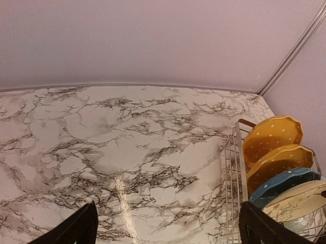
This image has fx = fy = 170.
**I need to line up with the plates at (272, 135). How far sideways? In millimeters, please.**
280 millimeters right, roughly.

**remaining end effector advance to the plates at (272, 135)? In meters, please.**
Approx. 0.29 meters.

